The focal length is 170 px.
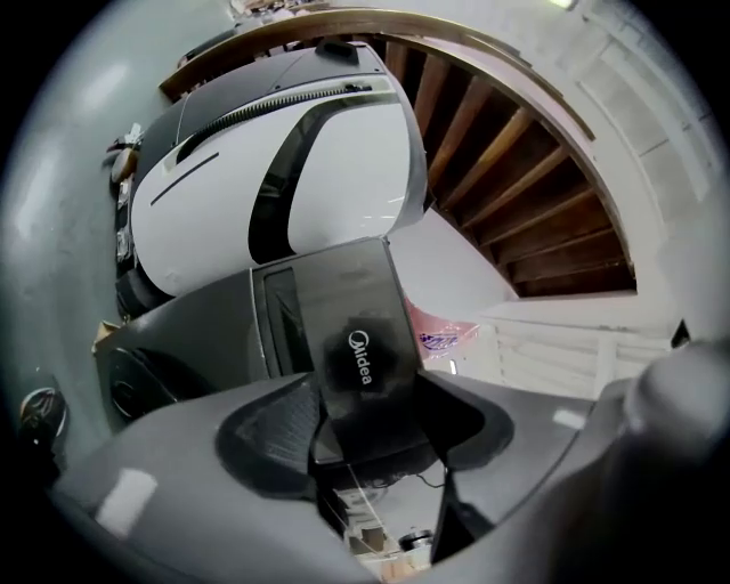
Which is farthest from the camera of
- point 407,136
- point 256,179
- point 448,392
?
point 407,136

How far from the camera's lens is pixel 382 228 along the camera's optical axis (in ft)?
1.574

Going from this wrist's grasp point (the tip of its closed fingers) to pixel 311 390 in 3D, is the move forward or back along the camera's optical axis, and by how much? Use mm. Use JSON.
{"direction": "back", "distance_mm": 26}

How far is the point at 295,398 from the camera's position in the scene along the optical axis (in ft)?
0.231

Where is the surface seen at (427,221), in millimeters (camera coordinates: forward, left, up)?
(1528, -570, 646)

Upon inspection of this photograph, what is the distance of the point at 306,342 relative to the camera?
139mm

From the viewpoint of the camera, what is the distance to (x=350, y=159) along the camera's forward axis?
0.299 m

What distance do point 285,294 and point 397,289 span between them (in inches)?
3.95

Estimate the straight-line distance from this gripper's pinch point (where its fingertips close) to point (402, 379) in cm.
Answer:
4.2

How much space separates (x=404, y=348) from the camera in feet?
0.463

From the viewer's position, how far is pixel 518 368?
5.634ft

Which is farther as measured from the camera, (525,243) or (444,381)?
(525,243)

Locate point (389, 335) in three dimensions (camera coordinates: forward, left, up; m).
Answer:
(0.142, -0.019, -0.040)

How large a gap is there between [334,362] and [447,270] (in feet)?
5.278

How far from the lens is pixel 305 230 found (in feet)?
1.183

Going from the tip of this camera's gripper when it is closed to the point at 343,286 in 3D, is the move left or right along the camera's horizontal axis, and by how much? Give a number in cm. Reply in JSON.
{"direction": "left", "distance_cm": 2.8}

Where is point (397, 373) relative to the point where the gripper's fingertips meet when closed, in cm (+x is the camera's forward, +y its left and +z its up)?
(2.7, -1.8, -1.8)

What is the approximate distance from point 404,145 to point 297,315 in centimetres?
39.5

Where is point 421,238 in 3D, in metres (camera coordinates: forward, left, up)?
(1.522, -0.502, 0.470)

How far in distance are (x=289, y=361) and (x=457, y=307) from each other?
1690mm

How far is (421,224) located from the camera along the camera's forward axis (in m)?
1.527

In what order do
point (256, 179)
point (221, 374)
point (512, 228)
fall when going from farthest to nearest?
point (512, 228) > point (256, 179) > point (221, 374)

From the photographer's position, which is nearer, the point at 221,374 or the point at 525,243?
the point at 221,374

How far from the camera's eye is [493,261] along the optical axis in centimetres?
150.2

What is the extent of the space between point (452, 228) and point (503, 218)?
498mm

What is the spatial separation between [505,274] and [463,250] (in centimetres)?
54.5

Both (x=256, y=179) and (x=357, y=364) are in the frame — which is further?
(x=256, y=179)
